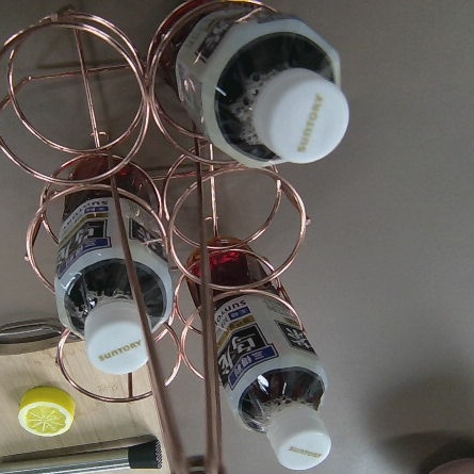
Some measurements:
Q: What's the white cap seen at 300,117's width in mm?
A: 39
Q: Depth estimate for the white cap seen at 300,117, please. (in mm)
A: 203
